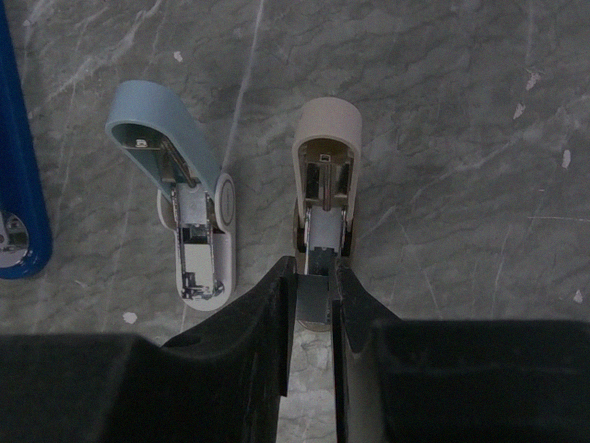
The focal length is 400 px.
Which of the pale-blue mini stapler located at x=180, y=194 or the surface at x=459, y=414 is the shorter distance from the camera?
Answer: surface at x=459, y=414
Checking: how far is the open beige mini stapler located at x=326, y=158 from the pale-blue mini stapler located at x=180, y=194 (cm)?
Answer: 8.0
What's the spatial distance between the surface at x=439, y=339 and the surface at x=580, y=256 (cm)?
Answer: 19.4
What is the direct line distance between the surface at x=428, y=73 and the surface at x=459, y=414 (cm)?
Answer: 17.9
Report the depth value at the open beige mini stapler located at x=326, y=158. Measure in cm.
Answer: 12.7
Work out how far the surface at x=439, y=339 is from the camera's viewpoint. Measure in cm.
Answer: 3.2
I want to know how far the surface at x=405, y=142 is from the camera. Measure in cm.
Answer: 18.4
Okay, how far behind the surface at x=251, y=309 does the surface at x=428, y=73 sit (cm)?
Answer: 8.4
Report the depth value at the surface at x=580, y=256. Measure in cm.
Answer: 18.0
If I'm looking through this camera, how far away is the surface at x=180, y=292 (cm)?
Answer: 19.5
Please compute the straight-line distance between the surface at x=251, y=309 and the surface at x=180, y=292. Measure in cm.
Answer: 10.9
